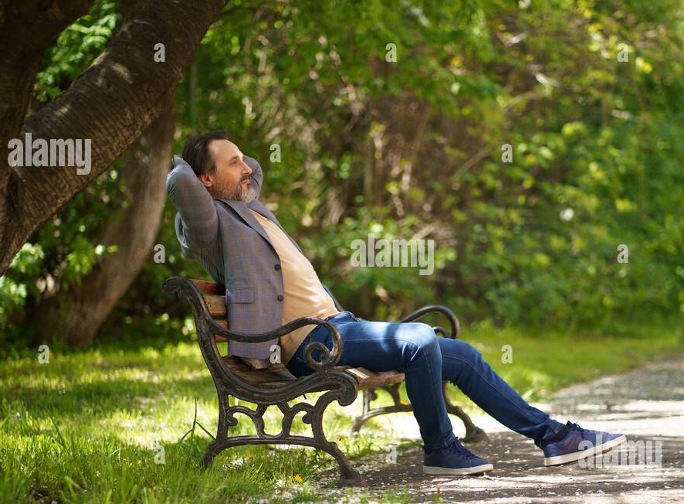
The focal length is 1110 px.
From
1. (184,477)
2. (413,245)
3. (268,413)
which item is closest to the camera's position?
(184,477)

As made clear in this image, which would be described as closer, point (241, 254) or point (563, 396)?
point (241, 254)

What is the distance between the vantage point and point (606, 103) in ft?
52.8

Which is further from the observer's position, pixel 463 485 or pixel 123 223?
pixel 123 223

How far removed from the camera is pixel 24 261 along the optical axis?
1040 centimetres

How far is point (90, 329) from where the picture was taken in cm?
1193

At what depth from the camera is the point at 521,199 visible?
51.1 feet

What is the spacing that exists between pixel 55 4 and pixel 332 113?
10.2 metres

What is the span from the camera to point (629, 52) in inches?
570

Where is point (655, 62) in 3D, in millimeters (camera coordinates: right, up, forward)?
(4358, 2640, 15326)

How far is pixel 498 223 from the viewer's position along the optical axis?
1578 centimetres

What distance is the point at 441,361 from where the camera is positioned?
5.81 m

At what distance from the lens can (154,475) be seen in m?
5.27

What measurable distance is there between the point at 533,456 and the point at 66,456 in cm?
266

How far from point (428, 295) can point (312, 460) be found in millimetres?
8184

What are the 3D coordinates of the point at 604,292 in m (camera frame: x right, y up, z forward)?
(3.53, -0.54, 14.70)

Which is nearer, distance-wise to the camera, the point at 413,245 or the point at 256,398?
the point at 256,398

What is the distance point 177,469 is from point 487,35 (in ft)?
28.3

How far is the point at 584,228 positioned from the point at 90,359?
7329mm

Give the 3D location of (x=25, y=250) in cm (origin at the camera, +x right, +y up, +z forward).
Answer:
(-295, 1, 1045)

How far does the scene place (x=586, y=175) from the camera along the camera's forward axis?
15431mm

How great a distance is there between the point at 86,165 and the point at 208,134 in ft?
2.41

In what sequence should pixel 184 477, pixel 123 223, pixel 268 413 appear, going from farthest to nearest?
pixel 123 223
pixel 268 413
pixel 184 477
